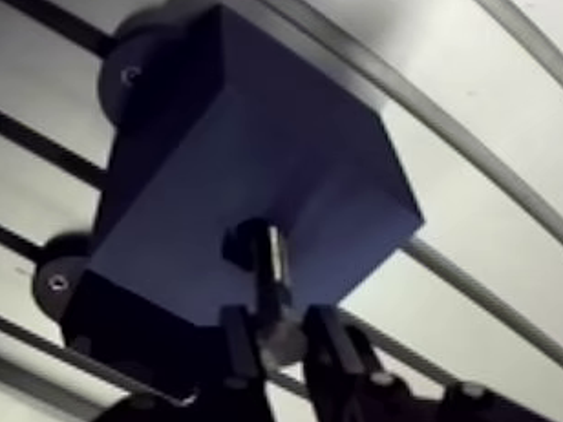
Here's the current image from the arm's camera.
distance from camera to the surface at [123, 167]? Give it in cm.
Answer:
22.3
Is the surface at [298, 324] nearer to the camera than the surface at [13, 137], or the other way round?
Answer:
surface at [298, 324]
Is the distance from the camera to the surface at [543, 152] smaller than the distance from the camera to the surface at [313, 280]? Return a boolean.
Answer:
False
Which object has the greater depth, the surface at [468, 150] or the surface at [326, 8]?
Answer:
surface at [468, 150]
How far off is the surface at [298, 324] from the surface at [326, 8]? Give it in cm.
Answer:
11.6
